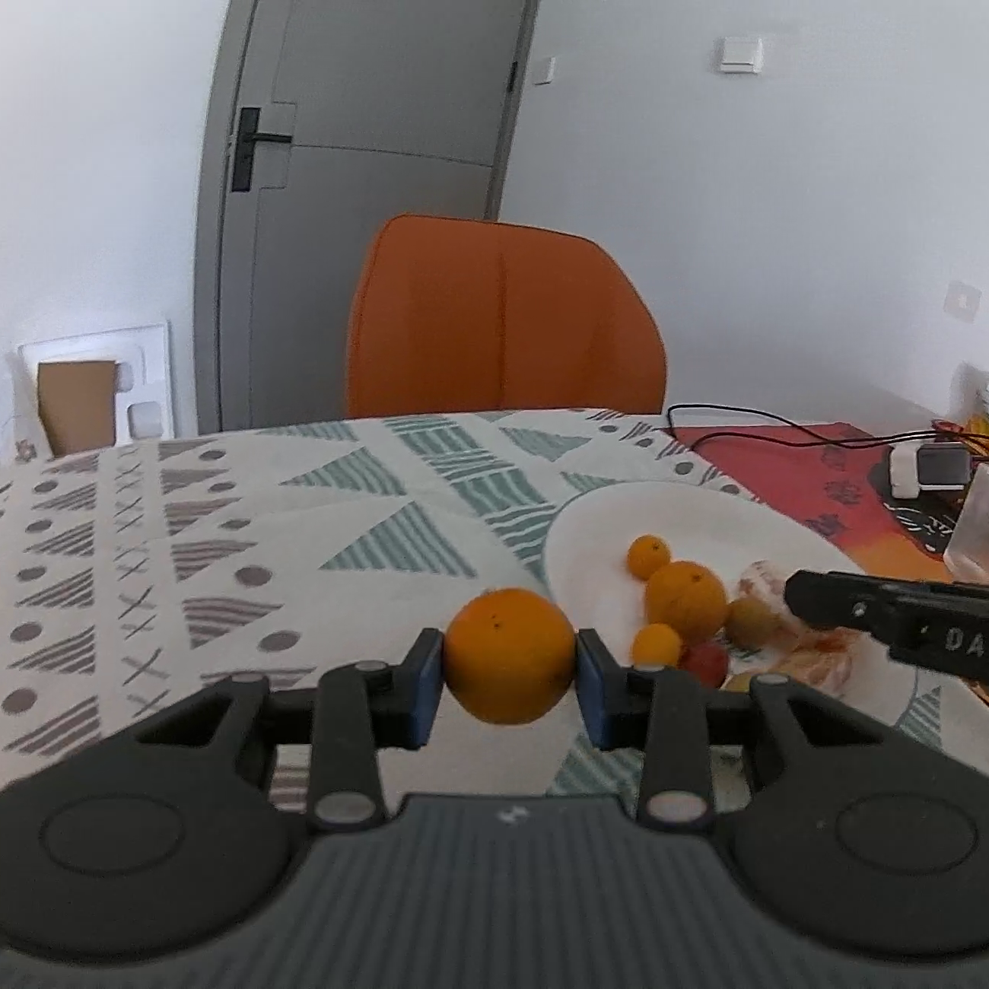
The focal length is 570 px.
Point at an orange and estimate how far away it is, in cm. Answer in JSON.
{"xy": [507, 657], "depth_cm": 13.3}
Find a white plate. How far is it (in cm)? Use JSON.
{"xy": [718, 530], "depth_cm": 33.2}
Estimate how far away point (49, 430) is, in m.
1.121
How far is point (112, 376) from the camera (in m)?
1.183
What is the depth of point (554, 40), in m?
1.196
